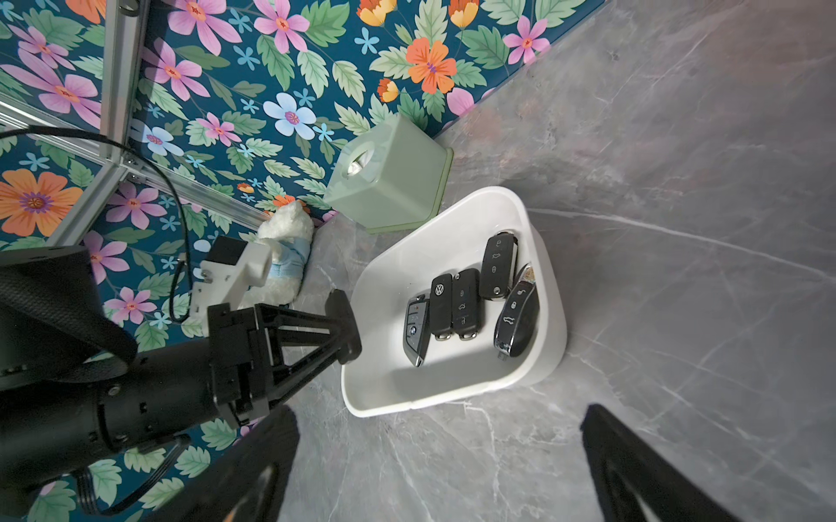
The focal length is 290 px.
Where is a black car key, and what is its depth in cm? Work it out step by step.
Position in the image: (500, 249)
Opposite edges: (494, 299), (502, 232)
Size in the image = √((502 - 494)² + (299 - 232)²) = 67 px
Real size ≈ 6.4 cm
Depth = focal length · real size / size in the image = 290 · 6.4 / 67 = 27.7 cm
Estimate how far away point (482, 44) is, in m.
0.405
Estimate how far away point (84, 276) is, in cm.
15.6
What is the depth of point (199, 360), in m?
0.180
